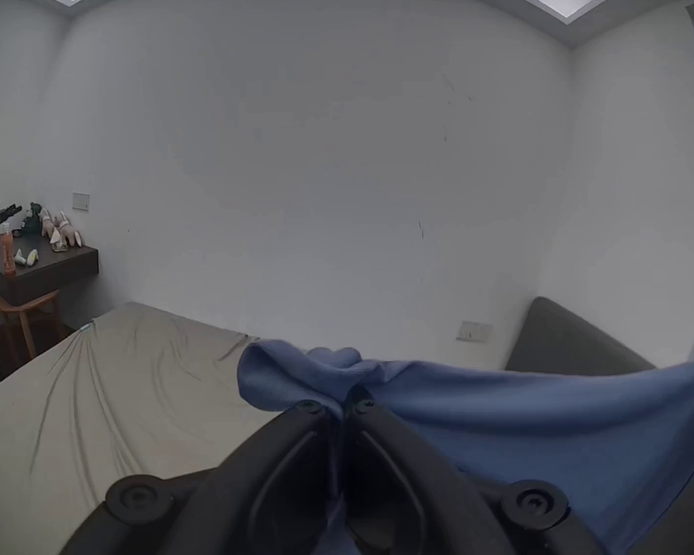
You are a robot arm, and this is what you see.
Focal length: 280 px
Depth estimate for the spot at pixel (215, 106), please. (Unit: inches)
37.9
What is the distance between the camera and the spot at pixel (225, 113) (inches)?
38.3
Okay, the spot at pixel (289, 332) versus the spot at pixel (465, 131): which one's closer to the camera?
spot at pixel (465, 131)
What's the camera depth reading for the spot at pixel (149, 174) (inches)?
40.9
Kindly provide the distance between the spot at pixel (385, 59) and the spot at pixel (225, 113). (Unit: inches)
28.1
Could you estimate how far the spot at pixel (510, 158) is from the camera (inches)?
39.5
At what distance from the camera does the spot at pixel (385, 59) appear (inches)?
35.8
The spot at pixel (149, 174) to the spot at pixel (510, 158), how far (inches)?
64.9
